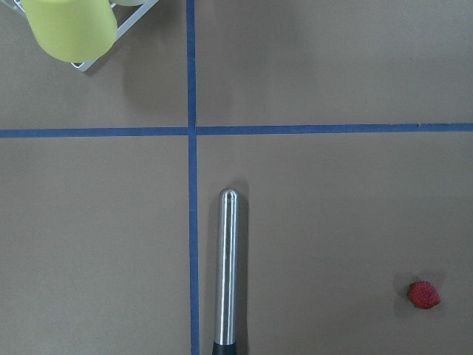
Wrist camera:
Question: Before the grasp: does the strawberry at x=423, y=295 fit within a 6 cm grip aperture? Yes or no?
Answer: yes

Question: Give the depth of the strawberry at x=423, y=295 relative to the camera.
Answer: Roughly 37.6 cm.

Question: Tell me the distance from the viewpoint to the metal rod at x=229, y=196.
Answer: 38.8 cm, roughly.

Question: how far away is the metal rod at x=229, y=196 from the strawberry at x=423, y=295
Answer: 23.9 cm

